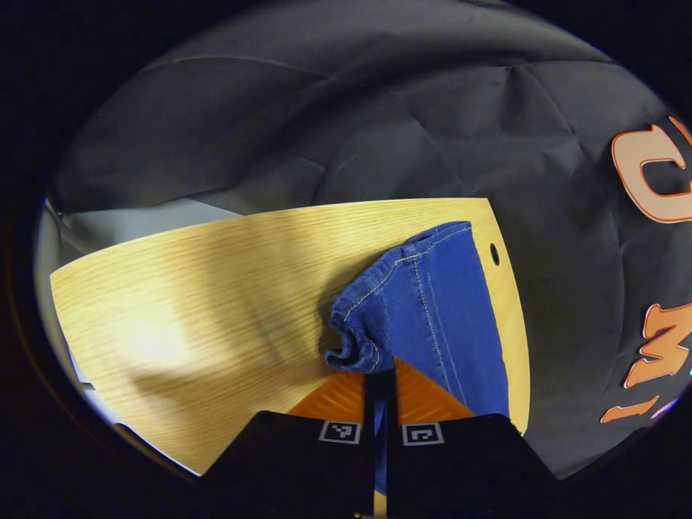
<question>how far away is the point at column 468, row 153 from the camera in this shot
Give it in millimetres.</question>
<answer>It's roughly 499mm from the lens.</answer>
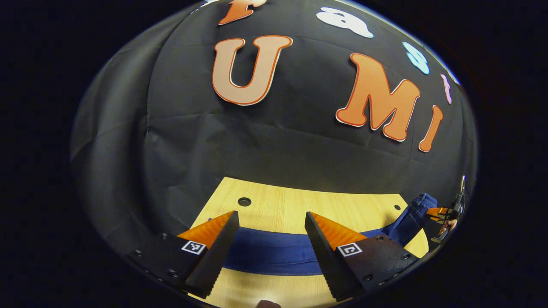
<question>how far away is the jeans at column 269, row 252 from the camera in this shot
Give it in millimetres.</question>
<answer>It's roughly 317mm from the lens.</answer>
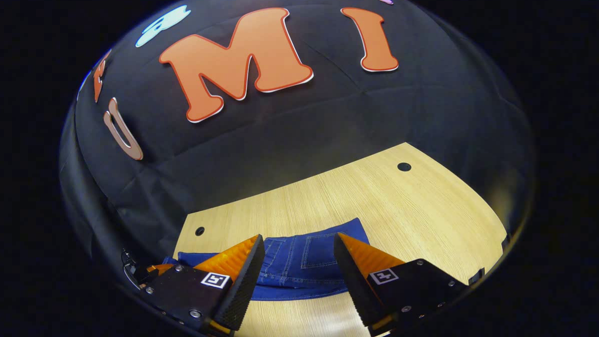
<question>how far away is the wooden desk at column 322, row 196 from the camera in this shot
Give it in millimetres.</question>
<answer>It's roughly 504mm from the lens.</answer>
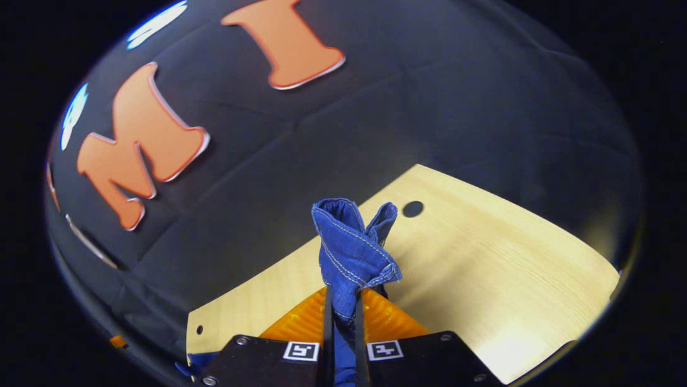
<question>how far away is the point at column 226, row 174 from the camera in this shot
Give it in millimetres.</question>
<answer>It's roughly 417mm from the lens.</answer>
